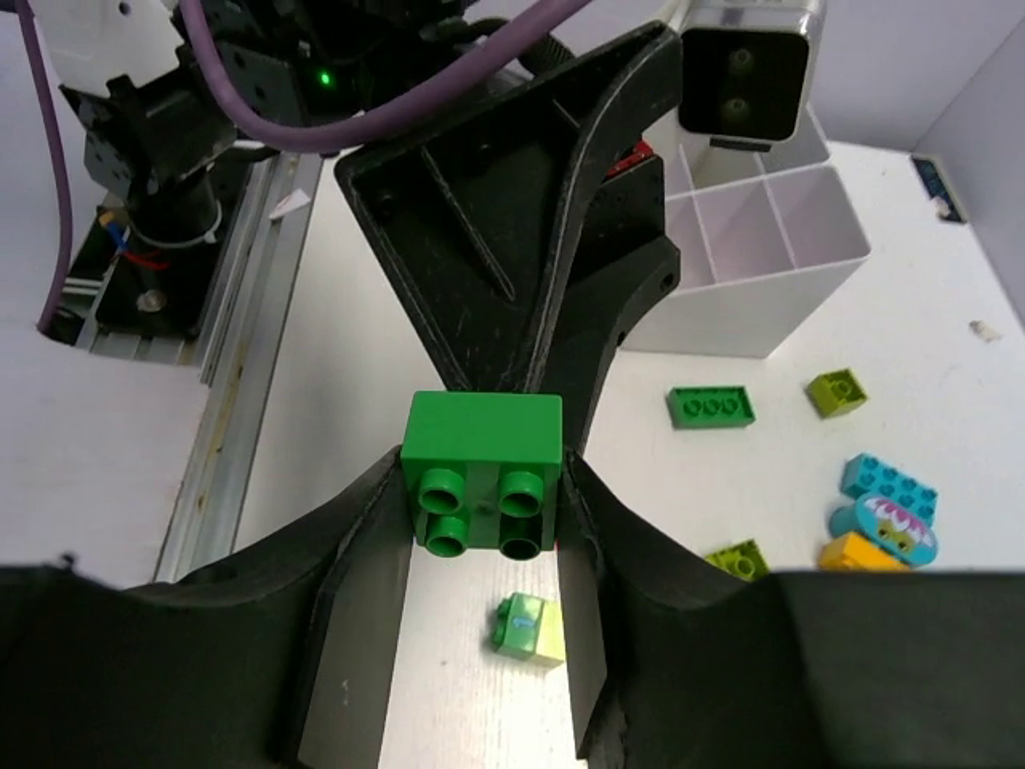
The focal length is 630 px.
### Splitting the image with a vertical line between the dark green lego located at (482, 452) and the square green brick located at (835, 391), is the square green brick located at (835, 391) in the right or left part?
right

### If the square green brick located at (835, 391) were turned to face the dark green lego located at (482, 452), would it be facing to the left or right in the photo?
left

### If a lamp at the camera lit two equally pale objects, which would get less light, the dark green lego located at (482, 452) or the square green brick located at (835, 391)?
the square green brick

